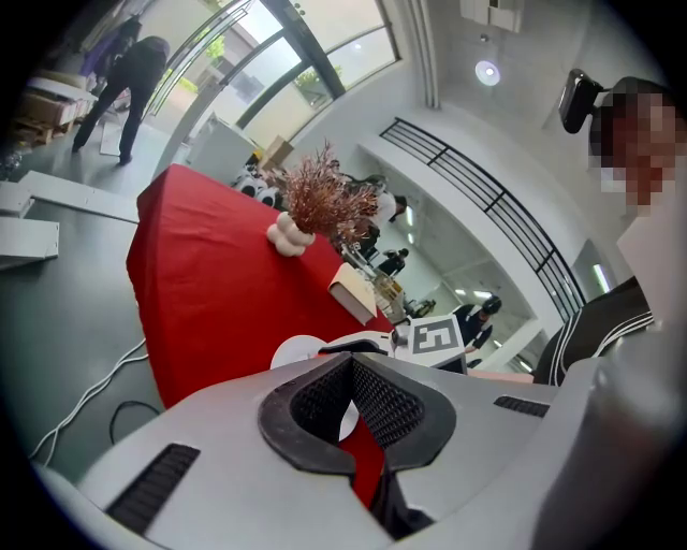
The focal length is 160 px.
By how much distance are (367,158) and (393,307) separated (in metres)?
3.84

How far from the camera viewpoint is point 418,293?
4782mm

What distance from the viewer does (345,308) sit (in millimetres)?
449

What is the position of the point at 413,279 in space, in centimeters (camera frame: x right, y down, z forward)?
(208.8, 19.8, 486.5)

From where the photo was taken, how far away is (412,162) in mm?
2848

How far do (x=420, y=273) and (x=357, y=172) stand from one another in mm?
3479

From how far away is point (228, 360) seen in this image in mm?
137

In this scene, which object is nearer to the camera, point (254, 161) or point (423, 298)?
point (254, 161)

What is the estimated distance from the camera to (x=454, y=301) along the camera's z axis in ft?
14.58

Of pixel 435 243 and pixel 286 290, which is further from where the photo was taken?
pixel 435 243

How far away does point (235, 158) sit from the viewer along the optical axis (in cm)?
150.8

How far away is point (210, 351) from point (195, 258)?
0.13 meters

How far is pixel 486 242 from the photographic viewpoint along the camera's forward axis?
227.9 centimetres

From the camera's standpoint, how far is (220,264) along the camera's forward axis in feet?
0.69

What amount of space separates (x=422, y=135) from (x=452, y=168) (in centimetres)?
113.2

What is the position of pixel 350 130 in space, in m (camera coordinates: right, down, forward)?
(0.074, -3.180, 2.913)

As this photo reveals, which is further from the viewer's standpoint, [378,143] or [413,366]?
[378,143]

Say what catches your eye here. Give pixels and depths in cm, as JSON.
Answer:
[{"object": "plate", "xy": [298, 351], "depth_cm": 21.3}]
